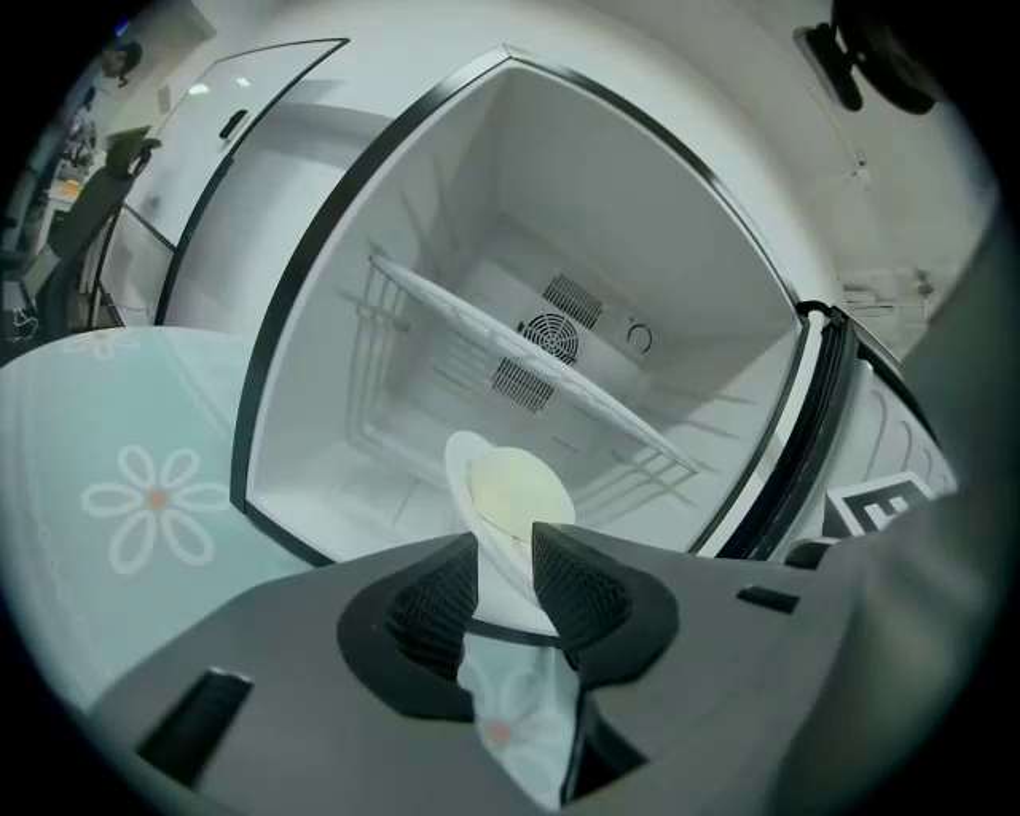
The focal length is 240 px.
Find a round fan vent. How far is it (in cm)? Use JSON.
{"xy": [550, 332], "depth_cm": 31.7}
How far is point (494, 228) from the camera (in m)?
0.281
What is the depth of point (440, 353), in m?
0.309
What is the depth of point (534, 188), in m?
0.207
